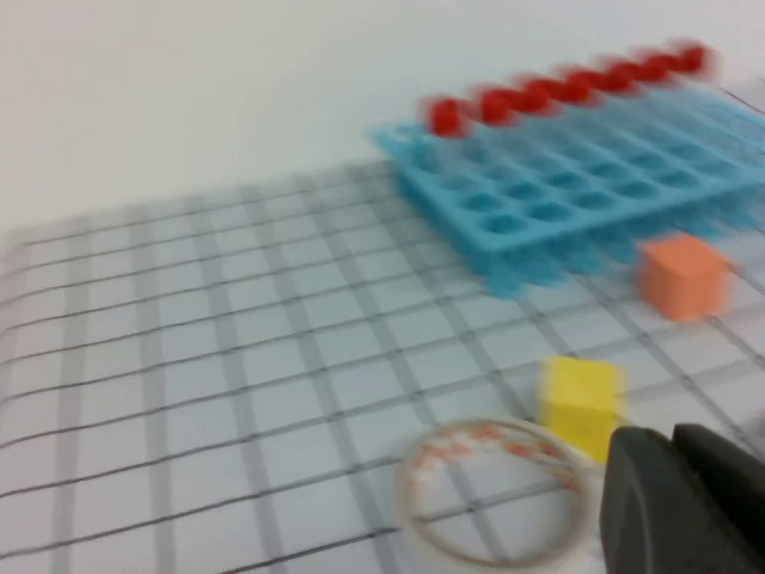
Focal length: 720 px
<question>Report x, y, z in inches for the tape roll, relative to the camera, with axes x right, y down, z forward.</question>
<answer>(2.4, 2.8, 14.2)</answer>
